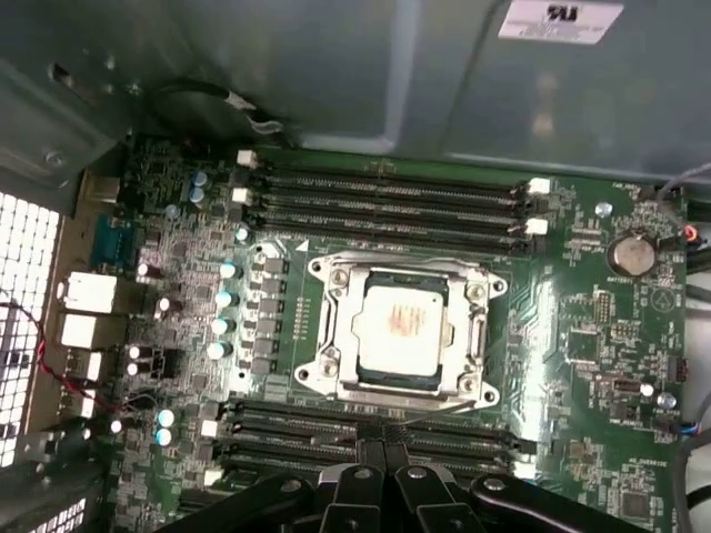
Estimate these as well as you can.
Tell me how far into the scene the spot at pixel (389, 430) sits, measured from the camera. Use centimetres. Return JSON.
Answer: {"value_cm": 21.7}
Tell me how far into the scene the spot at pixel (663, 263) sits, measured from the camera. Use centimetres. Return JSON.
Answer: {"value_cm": 22.5}
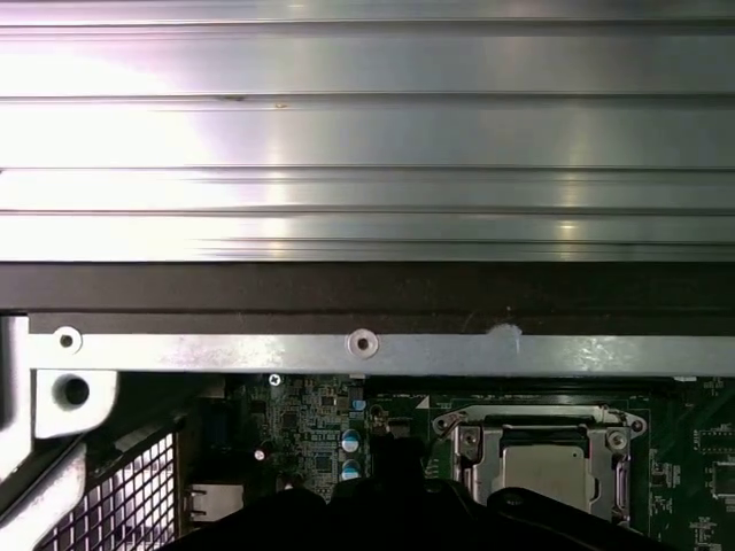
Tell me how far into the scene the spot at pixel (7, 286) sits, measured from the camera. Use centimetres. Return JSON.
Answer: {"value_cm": 7.5}
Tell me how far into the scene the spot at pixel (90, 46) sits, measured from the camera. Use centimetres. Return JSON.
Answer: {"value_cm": 23.3}
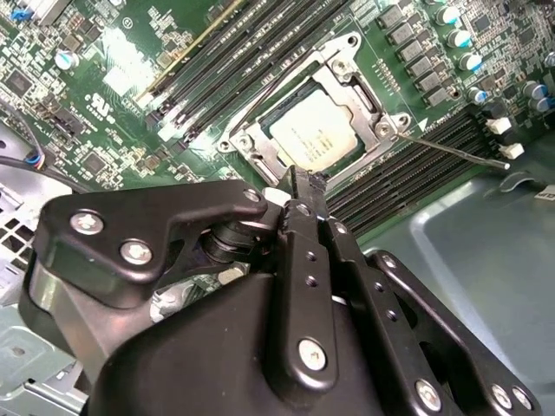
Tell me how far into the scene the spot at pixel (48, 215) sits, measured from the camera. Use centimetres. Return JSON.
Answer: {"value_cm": 6.7}
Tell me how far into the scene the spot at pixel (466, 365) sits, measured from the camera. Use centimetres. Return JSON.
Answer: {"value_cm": 8.6}
